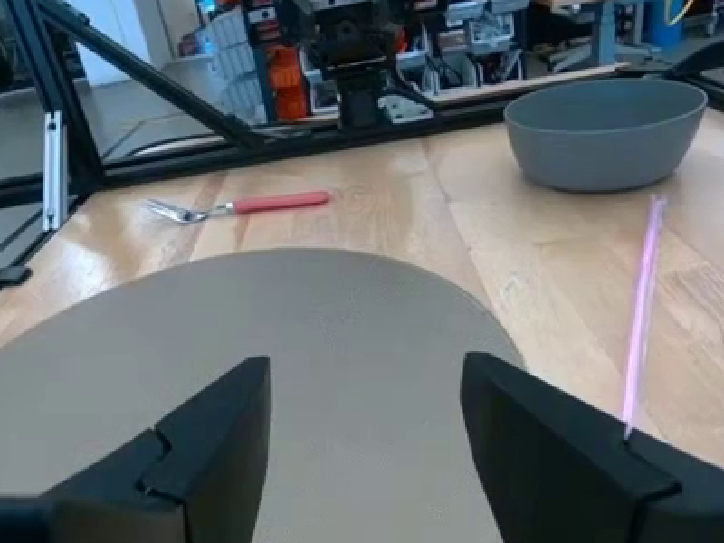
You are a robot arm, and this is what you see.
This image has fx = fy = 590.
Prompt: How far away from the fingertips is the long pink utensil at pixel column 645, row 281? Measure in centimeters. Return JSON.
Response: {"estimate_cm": 34.4}

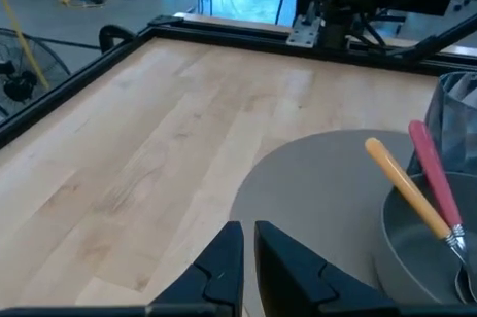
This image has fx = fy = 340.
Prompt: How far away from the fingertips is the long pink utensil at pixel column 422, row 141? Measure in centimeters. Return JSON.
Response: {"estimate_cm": 25.4}

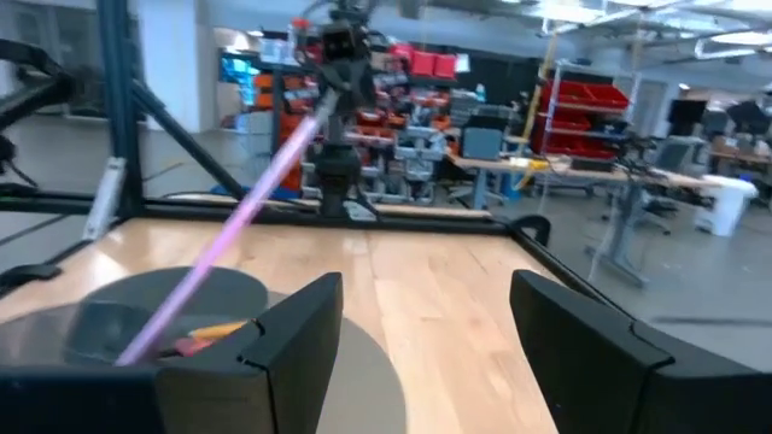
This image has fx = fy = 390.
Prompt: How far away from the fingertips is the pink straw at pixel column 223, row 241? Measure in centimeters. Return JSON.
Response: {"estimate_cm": 13.3}

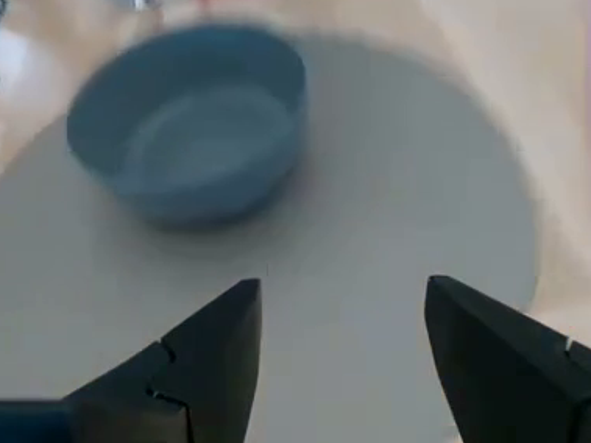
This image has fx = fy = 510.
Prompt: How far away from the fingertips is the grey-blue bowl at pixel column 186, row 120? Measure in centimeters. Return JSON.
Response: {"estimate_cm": 32.0}

